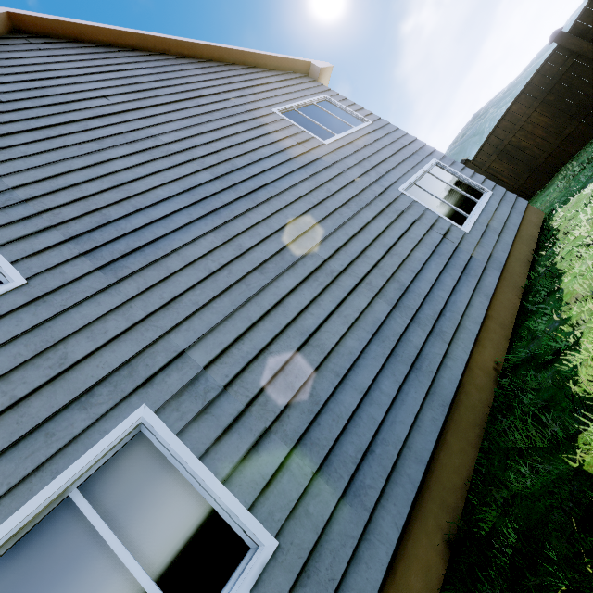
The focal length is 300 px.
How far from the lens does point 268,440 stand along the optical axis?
239cm

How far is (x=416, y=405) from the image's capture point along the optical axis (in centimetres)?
288

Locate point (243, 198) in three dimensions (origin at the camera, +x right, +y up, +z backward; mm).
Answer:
(-736, 1351, -4098)

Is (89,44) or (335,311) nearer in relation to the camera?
(335,311)

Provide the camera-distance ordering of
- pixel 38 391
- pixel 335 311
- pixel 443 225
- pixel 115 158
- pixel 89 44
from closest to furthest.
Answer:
pixel 38 391 → pixel 335 311 → pixel 115 158 → pixel 443 225 → pixel 89 44

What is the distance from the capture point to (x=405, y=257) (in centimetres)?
418

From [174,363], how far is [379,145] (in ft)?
19.1

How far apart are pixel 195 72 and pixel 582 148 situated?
9.36 m

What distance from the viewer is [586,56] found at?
21.5 feet

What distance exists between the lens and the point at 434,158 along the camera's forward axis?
6395 mm

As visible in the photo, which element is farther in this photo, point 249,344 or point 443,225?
point 443,225

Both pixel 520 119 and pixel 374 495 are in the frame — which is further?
pixel 520 119

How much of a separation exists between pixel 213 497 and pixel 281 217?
3.20m

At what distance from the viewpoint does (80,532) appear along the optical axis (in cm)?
187

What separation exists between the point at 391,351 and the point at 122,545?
2685mm

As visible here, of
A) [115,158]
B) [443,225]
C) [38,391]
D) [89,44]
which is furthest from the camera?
[89,44]

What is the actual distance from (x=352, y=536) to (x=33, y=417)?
244 cm

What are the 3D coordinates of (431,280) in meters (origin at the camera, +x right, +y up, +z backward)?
(1.83, 0.22, -4.03)

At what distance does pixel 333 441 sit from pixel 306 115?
6314 millimetres

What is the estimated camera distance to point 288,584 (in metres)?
1.92

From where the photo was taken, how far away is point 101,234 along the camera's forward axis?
3172 mm

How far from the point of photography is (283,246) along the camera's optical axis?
372cm

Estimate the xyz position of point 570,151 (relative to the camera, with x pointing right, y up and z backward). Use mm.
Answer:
(7005, 3710, -7586)
